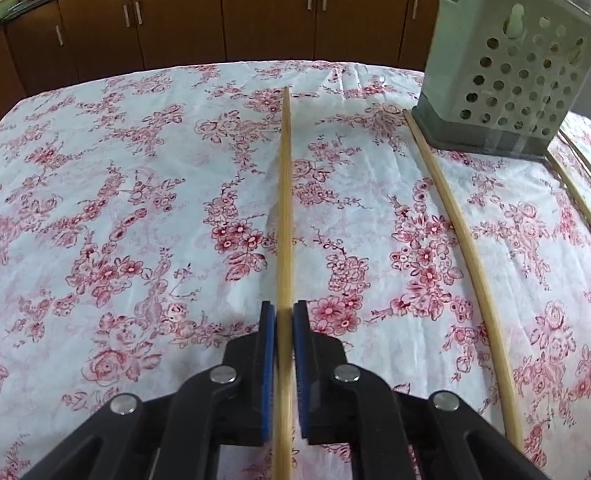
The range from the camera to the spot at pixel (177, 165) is 179 millimetres.
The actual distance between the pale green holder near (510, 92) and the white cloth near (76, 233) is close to 280 millimetres.
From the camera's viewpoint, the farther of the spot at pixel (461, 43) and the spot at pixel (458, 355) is the spot at pixel (461, 43).
